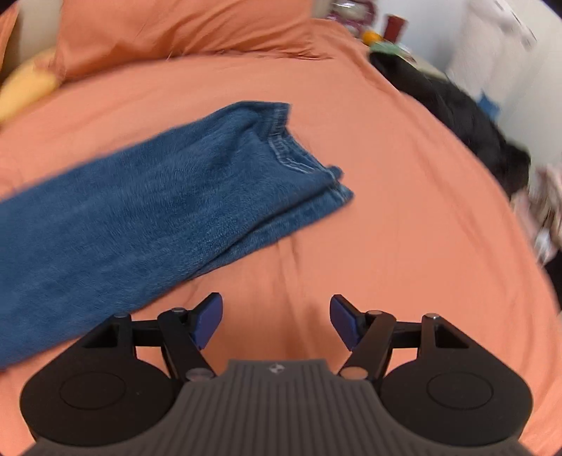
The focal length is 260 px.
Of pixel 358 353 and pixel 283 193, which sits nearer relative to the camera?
pixel 358 353

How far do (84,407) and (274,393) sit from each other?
0.144 feet

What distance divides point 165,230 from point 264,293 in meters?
0.098

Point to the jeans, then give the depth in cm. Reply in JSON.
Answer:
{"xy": [151, 210], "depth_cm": 21.4}

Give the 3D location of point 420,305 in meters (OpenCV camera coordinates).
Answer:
(0.129, 0.061, 0.210)

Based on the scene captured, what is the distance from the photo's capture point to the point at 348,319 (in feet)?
0.345

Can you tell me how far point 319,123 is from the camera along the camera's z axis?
1.055 ft

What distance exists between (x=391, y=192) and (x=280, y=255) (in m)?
0.155

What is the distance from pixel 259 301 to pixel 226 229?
0.066 metres

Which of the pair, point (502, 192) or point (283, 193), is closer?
point (283, 193)

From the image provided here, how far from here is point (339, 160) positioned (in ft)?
0.946

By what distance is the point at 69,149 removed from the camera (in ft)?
0.796

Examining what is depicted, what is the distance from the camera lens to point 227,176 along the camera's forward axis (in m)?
0.247

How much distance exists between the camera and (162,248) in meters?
0.198

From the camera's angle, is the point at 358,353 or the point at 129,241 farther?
the point at 129,241

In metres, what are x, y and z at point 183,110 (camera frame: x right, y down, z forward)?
(-0.127, -0.170, 0.302)

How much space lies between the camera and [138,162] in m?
0.241

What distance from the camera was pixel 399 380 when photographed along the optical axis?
0.171 ft
